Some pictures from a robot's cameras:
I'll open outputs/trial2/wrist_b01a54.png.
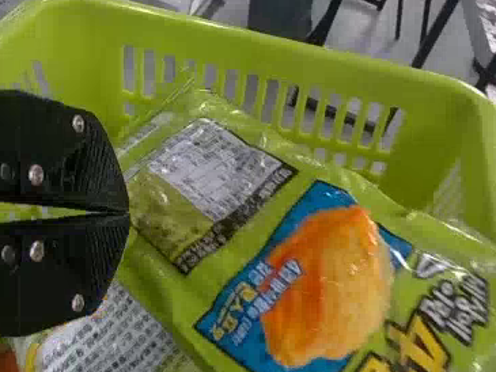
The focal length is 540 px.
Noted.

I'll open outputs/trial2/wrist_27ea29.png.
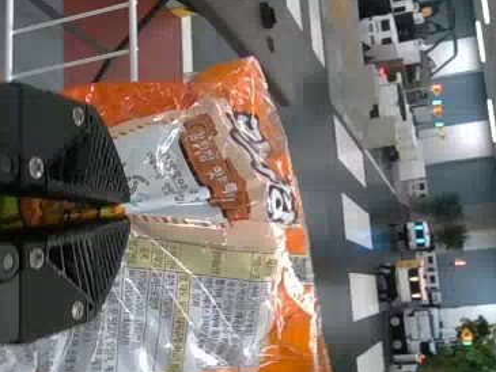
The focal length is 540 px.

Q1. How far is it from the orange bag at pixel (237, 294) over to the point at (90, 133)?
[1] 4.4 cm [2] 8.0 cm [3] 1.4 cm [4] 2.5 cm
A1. [2]

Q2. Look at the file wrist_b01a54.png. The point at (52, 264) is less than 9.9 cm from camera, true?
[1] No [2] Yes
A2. [1]

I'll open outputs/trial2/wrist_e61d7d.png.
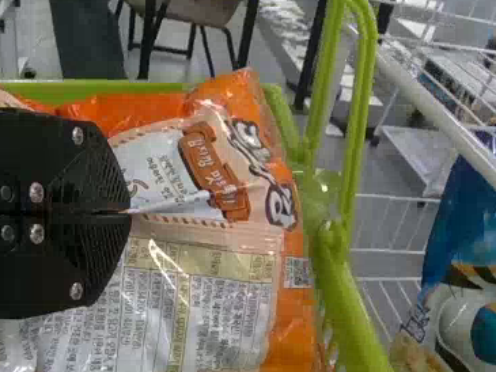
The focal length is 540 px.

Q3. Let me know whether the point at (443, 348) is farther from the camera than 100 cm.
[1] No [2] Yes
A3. [1]

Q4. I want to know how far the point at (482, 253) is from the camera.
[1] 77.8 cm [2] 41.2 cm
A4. [2]

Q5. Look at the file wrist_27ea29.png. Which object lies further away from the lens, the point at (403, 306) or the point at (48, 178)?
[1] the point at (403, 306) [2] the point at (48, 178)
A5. [1]

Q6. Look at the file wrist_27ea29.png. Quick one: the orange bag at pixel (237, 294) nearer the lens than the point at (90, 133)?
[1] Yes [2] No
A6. [2]

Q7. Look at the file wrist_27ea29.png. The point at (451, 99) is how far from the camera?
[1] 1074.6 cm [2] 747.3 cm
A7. [2]

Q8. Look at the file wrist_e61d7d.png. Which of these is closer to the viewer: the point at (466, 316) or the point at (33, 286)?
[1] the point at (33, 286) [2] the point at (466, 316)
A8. [1]

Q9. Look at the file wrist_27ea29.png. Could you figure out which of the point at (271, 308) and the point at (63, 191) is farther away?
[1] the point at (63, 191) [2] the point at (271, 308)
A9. [2]

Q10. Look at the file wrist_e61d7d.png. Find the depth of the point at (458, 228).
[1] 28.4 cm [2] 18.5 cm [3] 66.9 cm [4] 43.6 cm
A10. [4]

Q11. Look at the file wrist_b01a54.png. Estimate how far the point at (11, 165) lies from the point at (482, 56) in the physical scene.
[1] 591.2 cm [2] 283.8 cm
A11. [2]

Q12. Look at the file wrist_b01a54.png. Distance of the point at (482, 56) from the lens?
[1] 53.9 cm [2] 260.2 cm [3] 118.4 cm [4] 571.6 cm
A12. [2]

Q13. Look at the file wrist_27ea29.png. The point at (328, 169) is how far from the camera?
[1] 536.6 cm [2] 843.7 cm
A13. [1]

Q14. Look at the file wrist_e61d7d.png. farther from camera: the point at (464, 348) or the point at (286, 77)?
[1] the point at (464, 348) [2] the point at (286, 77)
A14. [2]

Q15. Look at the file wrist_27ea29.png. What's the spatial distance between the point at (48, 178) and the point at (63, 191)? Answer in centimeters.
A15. 0.7 cm

